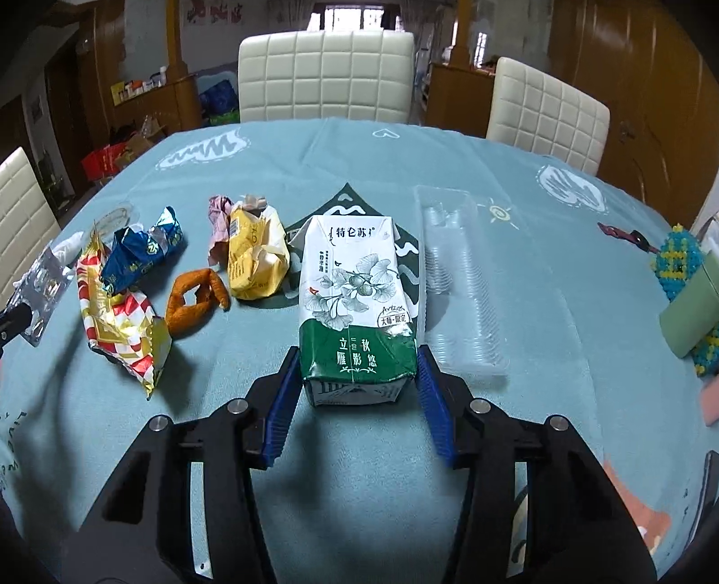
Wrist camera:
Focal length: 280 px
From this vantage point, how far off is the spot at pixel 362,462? Its depth is about 110 mm.
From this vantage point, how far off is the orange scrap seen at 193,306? Its depth is about 147 mm.
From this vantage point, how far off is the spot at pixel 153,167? Its depth is about 324 mm.
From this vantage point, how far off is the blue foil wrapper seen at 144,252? Its depth is about 153 mm.
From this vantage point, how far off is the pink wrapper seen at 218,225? Its depth is about 179 mm.
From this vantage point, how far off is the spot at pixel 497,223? Its depth is about 242 mm.
